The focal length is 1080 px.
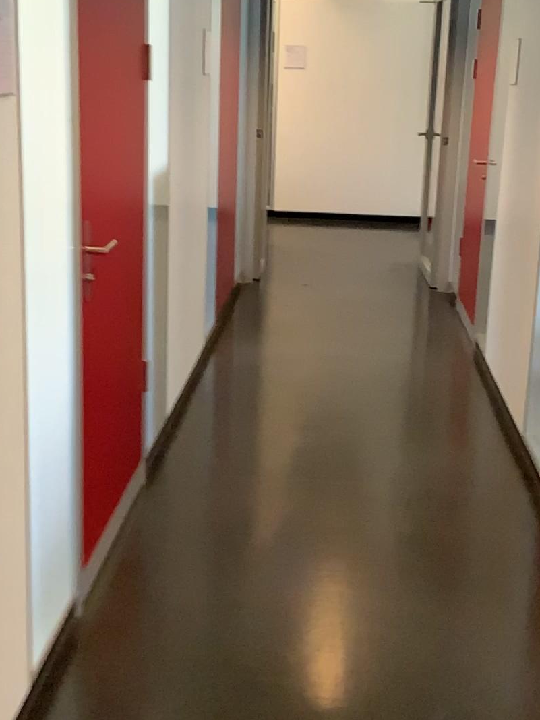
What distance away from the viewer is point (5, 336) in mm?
2270

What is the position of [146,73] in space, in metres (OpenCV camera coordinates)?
(-0.43, -0.99, 3.67)

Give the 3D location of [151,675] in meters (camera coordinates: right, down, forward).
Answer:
(-0.31, 0.82, 2.87)

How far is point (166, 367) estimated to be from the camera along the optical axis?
14.4 feet

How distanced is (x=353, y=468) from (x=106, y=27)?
79.7 inches

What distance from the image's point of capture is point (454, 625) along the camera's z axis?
316 cm

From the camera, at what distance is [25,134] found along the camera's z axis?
248 cm

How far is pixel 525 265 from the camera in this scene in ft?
15.5

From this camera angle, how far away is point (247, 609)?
3.22m

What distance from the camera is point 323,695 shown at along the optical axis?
2.80m

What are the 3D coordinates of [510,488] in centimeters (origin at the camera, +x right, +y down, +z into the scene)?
(93, 49, 418)

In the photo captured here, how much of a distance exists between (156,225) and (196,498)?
1.02 m

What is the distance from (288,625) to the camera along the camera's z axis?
3139mm

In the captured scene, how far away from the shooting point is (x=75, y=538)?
296 cm
